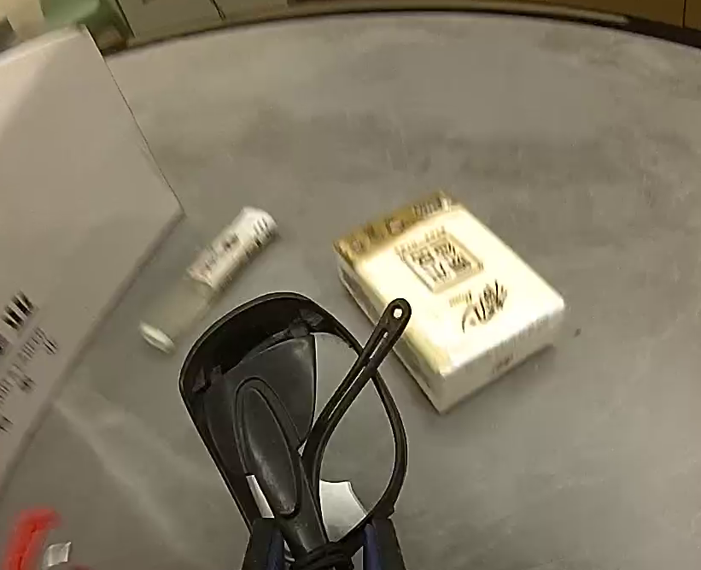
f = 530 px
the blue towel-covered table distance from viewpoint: No blue towel-covered table in view.
